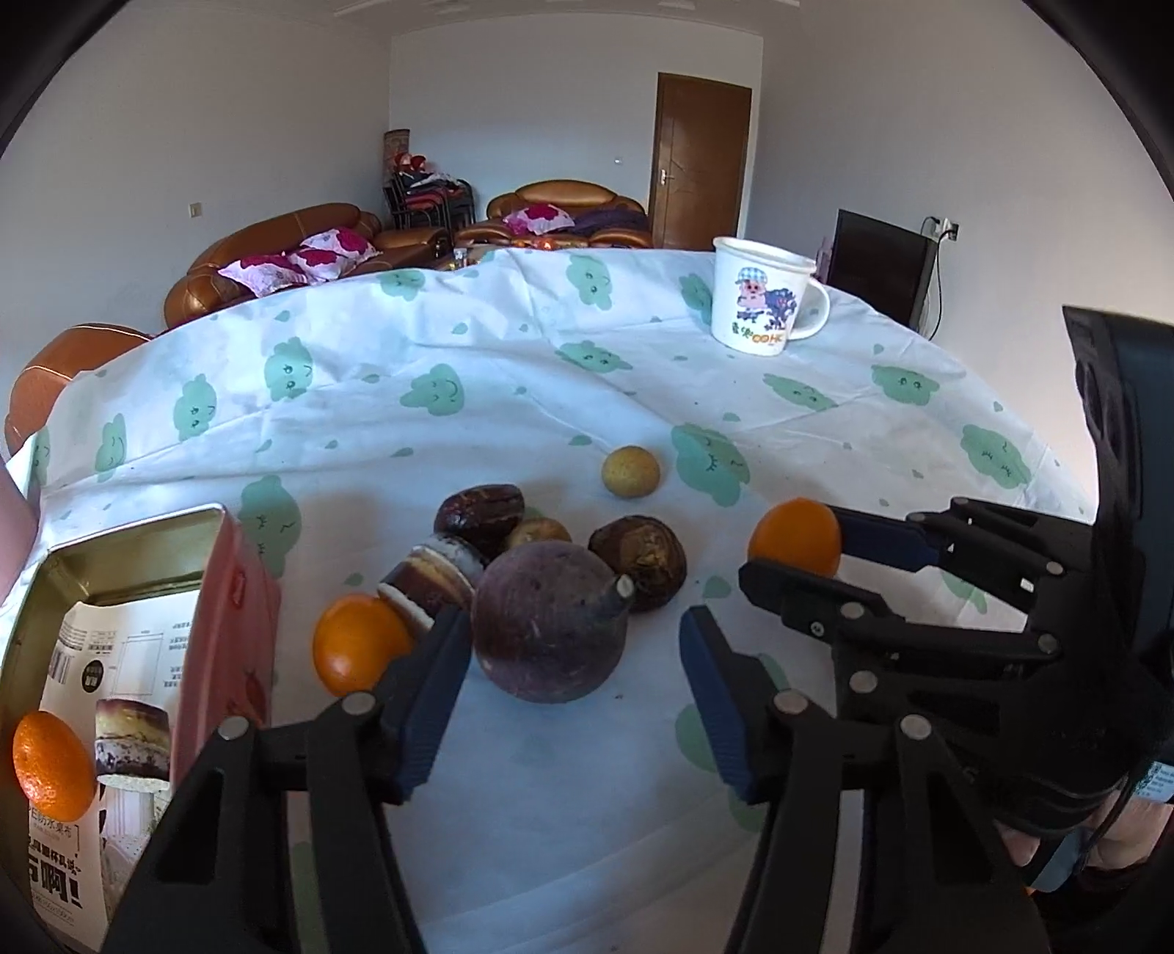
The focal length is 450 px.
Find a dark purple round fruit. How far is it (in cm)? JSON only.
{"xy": [548, 604], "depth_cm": 11.7}
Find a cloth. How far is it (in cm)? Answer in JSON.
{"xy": [336, 409], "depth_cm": 27.5}
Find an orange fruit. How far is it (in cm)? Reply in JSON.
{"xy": [360, 634], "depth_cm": 12.2}
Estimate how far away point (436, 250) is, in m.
2.914
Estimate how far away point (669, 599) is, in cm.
16.8
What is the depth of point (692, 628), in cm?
10.3
